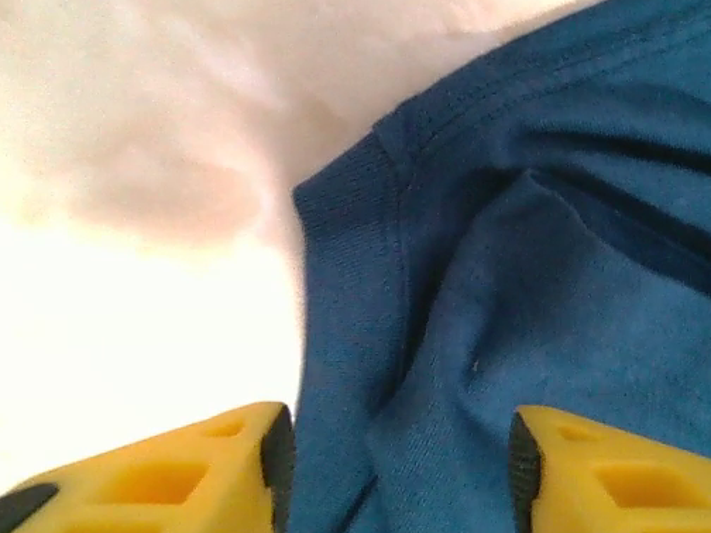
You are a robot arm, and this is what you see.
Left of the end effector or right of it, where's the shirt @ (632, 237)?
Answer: Right
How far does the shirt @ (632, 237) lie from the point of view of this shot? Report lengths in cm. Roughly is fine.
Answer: 13 centimeters
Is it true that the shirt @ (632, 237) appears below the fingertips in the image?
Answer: No
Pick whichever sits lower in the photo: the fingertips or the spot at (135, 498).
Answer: The spot at (135, 498)
